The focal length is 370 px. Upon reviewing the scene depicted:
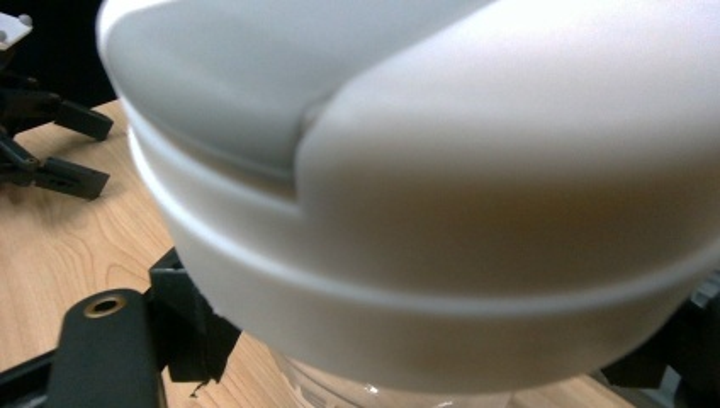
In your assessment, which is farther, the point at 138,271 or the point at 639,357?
the point at 138,271

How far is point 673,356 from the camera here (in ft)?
0.23

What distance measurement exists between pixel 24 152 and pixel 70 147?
10.6 cm

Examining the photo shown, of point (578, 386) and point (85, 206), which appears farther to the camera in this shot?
point (85, 206)

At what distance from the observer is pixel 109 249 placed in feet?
0.82

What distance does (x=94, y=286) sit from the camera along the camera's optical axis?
227mm

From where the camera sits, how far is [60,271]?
23.7 centimetres

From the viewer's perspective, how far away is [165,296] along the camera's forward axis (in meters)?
0.07

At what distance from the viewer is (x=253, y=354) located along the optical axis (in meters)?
0.19

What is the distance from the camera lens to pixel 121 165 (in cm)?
32.1

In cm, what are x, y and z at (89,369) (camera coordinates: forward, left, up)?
(5.3, 3.9, -2.4)

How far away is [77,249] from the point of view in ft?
0.82

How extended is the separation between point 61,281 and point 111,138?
0.578ft

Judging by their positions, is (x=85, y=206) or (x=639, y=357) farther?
(x=85, y=206)

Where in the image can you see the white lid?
[425, 170]

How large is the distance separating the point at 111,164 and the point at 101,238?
0.318 ft

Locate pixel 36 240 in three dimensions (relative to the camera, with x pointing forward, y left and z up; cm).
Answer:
(25.8, 22.7, -2.6)

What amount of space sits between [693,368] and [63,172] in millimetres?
342
